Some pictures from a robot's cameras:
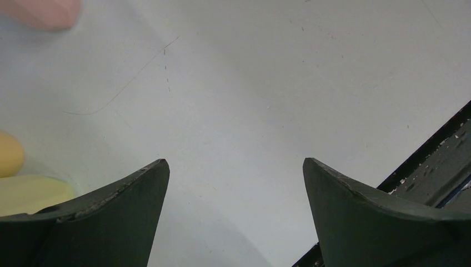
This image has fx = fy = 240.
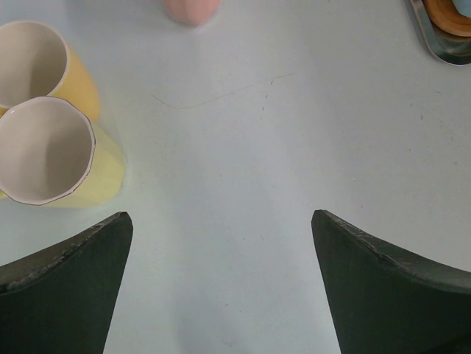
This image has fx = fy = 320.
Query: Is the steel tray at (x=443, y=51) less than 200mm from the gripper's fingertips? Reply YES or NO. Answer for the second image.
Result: NO
